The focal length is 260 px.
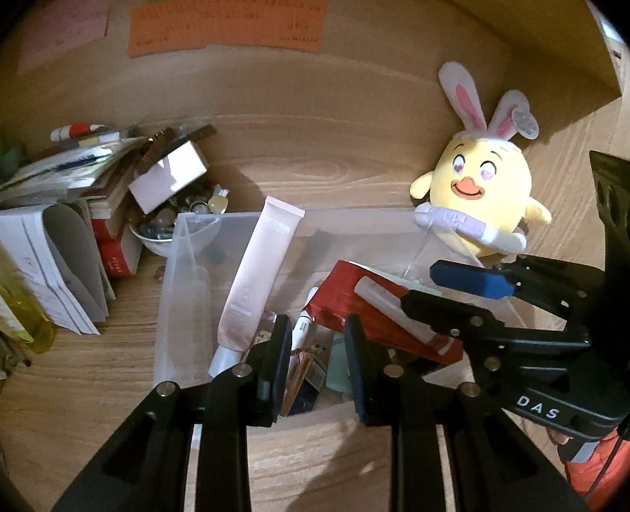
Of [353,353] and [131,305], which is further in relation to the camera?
[131,305]

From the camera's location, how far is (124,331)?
17.6 centimetres

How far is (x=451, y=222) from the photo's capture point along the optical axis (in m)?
0.276

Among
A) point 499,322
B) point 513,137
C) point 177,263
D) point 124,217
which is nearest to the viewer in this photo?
point 499,322

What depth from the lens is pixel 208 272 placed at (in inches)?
8.90

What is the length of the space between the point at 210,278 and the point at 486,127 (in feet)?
1.347

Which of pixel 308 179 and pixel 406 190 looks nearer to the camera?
pixel 308 179

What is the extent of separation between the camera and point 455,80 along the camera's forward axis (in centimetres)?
24.6

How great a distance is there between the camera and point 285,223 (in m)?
0.198

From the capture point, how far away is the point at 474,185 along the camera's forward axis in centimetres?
26.6

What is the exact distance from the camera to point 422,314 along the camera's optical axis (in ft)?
0.426

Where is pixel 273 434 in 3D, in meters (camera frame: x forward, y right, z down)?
(0.146, -0.030, 0.125)

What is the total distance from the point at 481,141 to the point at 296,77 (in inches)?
9.47

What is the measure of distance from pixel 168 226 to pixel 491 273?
25.1 cm

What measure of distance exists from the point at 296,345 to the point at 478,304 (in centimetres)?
16.8

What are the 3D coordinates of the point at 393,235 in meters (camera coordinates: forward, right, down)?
(0.260, 0.082, -0.022)

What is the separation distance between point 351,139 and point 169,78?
0.231m

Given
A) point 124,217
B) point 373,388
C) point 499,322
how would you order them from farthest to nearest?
1. point 124,217
2. point 499,322
3. point 373,388

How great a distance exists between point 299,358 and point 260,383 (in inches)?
4.07

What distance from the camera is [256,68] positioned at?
0.687ft

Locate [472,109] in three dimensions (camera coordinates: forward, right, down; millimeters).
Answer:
(263, 219, -206)

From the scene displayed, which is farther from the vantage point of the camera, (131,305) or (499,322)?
(131,305)

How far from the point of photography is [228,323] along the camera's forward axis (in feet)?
0.532
